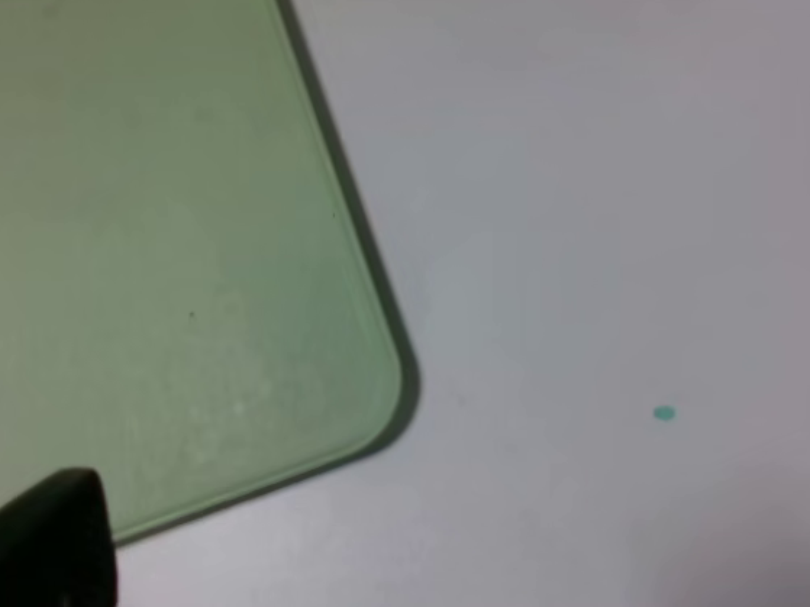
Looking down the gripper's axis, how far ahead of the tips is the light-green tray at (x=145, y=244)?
~11.3 inches

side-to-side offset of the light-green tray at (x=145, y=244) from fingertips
left by 5.5 inches

